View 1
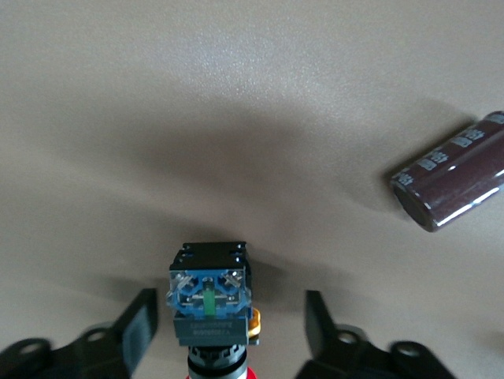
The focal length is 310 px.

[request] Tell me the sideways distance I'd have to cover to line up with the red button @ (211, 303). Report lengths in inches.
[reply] left 0.3 inches
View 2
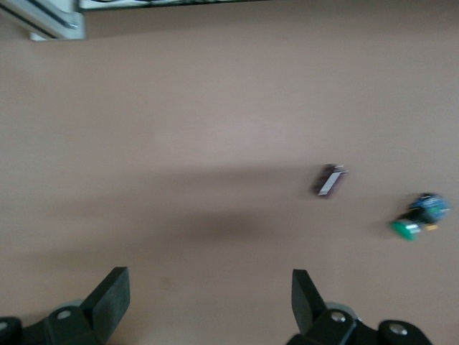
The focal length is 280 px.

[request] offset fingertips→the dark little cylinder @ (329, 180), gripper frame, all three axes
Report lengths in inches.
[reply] right 6.5 inches; up 0.7 inches; forward 10.5 inches
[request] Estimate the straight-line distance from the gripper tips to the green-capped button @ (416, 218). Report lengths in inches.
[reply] 15.8 inches
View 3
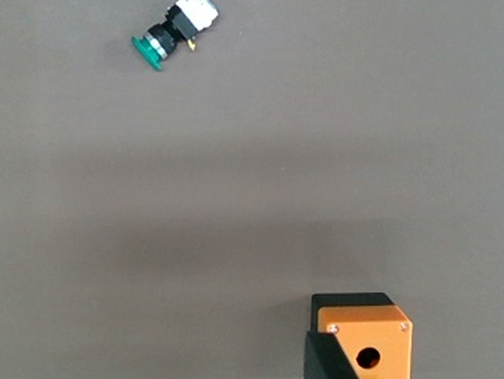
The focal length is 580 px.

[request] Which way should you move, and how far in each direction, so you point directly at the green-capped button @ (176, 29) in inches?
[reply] right 0.5 inches; up 4.4 inches
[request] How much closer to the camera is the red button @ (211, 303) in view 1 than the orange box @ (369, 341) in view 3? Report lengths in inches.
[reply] 15.5 inches
